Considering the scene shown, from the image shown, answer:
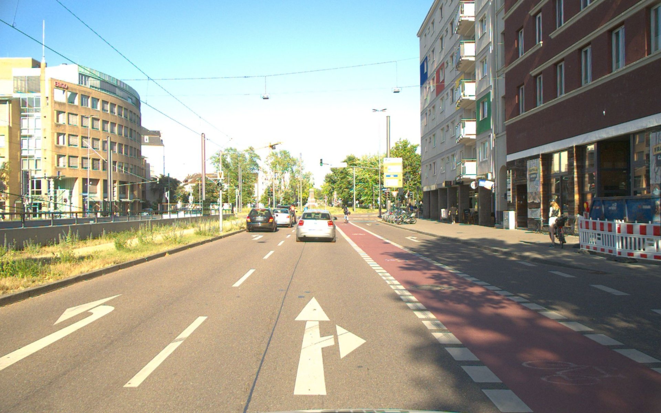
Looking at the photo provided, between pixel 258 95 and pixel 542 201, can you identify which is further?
pixel 258 95

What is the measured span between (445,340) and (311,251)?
1316 centimetres

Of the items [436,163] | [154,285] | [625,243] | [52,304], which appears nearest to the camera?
[52,304]

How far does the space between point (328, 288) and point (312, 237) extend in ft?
44.2

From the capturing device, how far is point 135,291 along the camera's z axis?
31.8 feet

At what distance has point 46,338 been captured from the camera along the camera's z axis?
6217mm

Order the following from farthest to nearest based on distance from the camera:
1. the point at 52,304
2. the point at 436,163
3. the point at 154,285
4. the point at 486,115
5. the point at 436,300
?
the point at 436,163, the point at 486,115, the point at 154,285, the point at 436,300, the point at 52,304

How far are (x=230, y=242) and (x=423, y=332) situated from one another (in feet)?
58.3

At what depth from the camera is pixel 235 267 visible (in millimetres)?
14045

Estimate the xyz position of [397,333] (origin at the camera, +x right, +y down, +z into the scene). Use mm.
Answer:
(744, 1512, 6775)

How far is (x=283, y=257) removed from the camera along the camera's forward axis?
17.1 metres

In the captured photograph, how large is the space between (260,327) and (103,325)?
1.94 meters

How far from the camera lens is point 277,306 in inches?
336

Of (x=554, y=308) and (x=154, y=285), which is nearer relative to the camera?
(x=554, y=308)

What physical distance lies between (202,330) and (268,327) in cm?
84

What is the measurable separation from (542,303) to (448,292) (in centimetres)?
179

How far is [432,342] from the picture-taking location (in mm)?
6418

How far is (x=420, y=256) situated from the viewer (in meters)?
18.4

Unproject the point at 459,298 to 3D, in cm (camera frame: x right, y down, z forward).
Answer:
(213, 156, 956)

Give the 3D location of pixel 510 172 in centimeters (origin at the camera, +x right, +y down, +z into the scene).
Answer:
(1066, -177, 3404)

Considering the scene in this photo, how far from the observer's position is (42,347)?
5832mm

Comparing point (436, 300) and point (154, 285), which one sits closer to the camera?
point (436, 300)

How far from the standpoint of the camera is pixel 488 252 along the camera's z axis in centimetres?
2051
